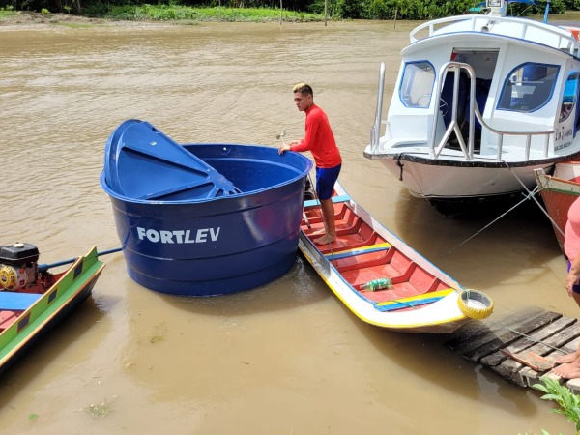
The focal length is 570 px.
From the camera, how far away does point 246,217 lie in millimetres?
5708

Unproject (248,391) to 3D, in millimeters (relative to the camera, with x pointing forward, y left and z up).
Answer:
(4775, 337, -1443)

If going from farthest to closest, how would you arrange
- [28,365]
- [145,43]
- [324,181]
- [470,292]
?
[145,43]
[324,181]
[28,365]
[470,292]

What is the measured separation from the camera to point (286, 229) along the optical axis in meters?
6.13

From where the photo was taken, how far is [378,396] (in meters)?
4.63

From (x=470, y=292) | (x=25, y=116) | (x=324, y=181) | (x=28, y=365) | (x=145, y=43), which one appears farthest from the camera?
(x=145, y=43)

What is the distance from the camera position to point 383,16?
49.0 m

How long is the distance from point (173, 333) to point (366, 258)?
2227 millimetres

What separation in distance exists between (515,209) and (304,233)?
127 inches

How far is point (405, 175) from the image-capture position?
6990mm

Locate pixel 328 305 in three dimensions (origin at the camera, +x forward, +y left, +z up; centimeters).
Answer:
(596, -40, -92)

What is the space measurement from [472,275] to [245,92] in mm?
11859

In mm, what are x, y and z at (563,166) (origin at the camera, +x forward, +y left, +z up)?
(7016, -3427, 638)

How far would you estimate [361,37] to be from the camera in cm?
3281

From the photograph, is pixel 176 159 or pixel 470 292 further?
pixel 176 159

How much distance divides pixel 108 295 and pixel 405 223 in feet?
13.1

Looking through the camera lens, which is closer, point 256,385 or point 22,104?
point 256,385

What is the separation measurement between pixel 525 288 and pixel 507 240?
127 cm

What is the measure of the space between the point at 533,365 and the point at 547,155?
338cm

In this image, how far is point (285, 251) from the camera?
6318mm

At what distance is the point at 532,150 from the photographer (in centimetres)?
707

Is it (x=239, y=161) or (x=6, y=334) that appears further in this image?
(x=239, y=161)

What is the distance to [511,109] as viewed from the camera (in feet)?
23.8
